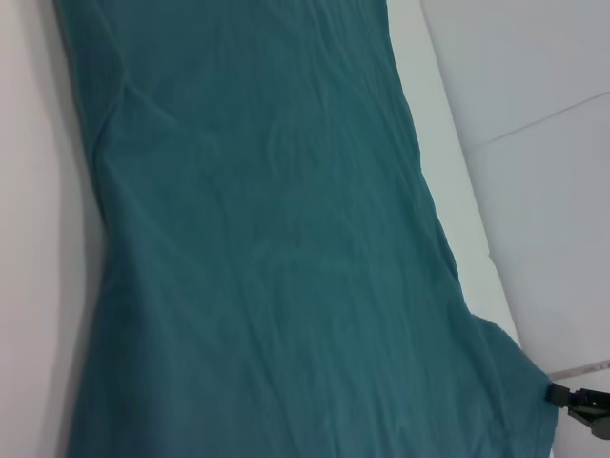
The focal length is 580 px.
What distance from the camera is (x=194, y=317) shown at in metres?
0.252

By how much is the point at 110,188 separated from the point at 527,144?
826mm

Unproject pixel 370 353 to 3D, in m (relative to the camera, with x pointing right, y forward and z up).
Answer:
(0.049, 0.395, -0.082)

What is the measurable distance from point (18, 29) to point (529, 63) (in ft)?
2.949

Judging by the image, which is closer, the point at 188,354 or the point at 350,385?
the point at 188,354

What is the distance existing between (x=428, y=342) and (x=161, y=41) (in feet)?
1.081

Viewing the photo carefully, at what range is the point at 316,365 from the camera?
32.9 cm

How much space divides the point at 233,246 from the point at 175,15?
138 mm

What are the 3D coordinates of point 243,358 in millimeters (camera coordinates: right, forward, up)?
(-26, 274, -59)

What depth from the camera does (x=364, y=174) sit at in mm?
513

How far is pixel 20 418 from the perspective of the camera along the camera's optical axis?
17.6cm

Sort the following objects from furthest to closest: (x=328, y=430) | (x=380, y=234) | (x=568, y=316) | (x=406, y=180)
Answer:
(x=568, y=316) > (x=406, y=180) > (x=380, y=234) > (x=328, y=430)

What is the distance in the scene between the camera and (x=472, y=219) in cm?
85.2

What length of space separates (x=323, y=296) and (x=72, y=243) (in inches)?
7.16

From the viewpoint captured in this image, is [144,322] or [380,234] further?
[380,234]

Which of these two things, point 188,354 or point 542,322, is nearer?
point 188,354

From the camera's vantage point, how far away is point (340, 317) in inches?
14.77

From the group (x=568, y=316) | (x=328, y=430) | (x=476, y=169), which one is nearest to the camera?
(x=328, y=430)

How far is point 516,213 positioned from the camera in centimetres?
89.5

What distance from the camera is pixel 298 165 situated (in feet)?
1.316

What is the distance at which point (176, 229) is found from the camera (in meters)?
0.262

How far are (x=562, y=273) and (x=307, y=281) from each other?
0.600 metres

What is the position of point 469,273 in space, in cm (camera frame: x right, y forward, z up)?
(21.0, 71.6, -5.0)
